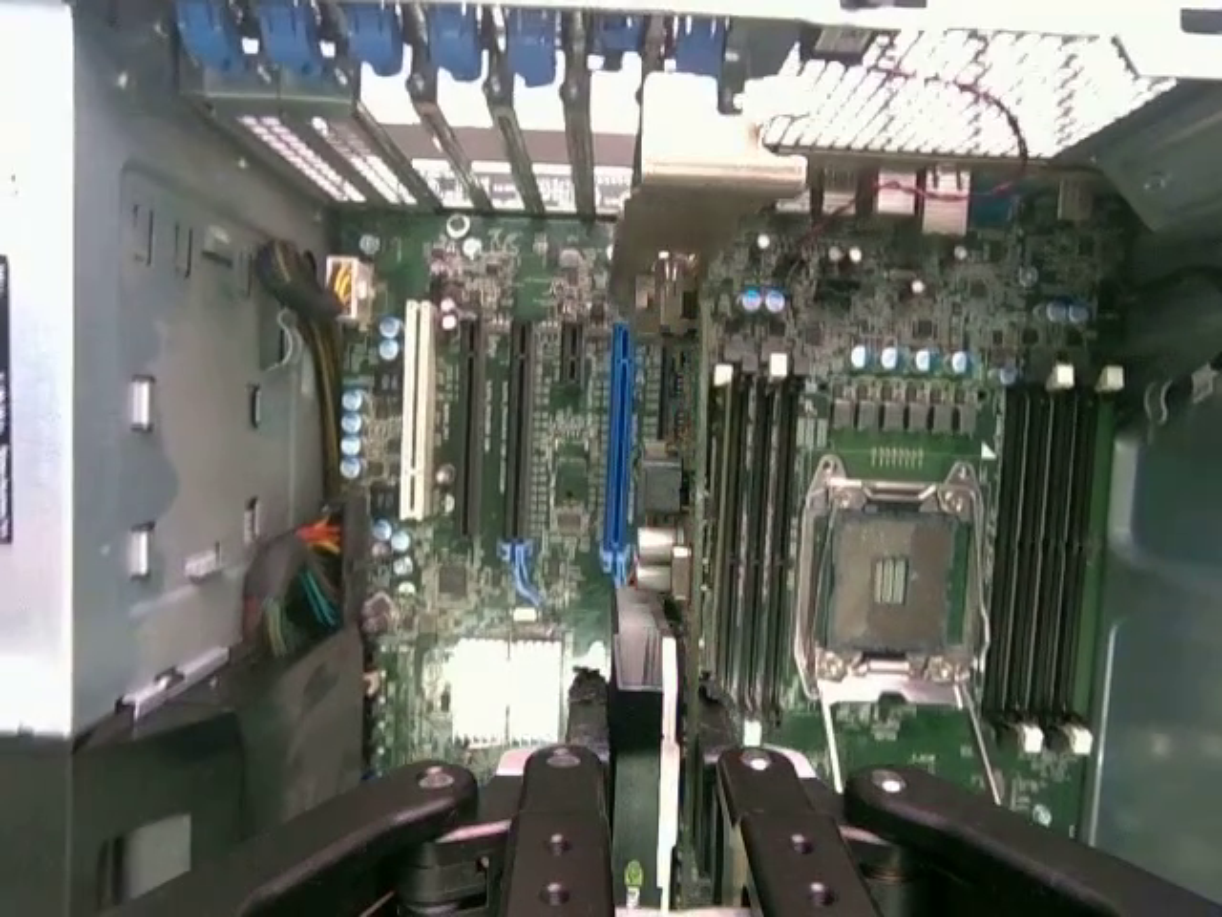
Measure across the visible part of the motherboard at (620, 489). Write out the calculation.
True span: about 31.6 cm
Opposite edges: (348, 479), (1104, 508)
Span in the image = sqrt((1104 - 348)^2 + (508 - 479)^2) = 757 px
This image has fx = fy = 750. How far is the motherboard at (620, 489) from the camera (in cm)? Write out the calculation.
Distance = focal length * true span / span in the image = 750 * 31.6 / 757 = 31.3 cm
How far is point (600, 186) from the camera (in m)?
0.266
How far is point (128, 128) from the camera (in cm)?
18.1
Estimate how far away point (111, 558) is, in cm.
18.2
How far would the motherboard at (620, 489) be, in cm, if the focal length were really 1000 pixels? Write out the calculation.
Distance = focal length * true span / span in the image = 1000 * 31.6 / 757 = 41.7 cm
